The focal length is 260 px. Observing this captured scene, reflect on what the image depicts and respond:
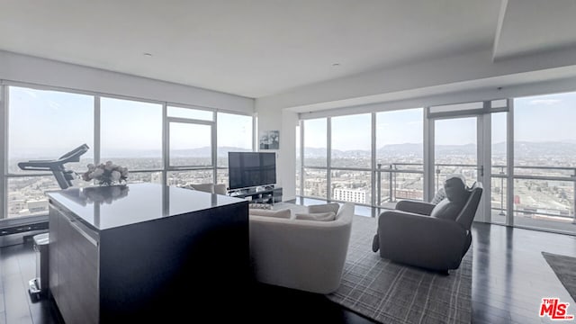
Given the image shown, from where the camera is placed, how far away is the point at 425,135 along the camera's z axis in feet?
17.3

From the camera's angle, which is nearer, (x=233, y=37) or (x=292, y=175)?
(x=233, y=37)

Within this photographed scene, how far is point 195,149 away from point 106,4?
3.59 meters

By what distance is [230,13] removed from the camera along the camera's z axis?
2766 mm

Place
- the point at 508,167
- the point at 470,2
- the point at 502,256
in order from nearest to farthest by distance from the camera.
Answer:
the point at 470,2 → the point at 502,256 → the point at 508,167

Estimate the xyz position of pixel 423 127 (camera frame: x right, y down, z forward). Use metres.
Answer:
(2.78, -0.71, 5.30)

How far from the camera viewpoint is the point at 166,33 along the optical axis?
3213 millimetres

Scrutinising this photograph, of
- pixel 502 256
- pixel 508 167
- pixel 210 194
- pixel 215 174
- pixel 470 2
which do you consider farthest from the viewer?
pixel 215 174

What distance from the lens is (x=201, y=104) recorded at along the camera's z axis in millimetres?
5930

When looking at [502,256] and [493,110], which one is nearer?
[502,256]

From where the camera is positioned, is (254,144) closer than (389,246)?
No

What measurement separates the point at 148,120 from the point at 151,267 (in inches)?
184

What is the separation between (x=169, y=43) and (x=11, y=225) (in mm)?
3458

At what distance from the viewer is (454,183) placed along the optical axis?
9.27 ft

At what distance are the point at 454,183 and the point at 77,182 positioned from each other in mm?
5689

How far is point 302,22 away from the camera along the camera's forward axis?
2.93 m

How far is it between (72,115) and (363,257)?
5.08 meters

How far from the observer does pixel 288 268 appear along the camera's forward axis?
234 cm

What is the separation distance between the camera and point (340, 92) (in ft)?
17.4

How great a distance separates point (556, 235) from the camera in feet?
13.1

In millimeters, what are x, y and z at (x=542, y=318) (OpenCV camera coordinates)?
(2008, 1234, 2045)

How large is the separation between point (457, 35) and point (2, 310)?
17.9 ft

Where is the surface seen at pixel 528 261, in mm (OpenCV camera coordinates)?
(2841, 1174, 3055)
